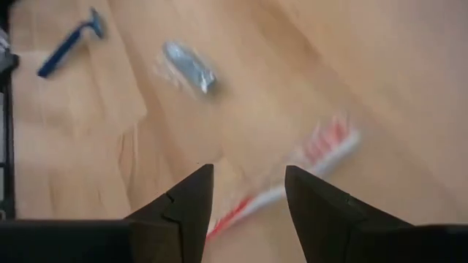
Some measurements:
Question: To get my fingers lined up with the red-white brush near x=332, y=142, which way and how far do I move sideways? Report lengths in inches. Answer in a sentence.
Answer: The lateral shift required before the jaws line up with the red-white brush near x=332, y=142 is 2.0 in right.

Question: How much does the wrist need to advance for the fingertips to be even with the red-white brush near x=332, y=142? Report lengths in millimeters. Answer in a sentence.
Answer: Along the gripper's pointing direction, the red-white brush near x=332, y=142 lies ahead of the fingertips by 37 mm.

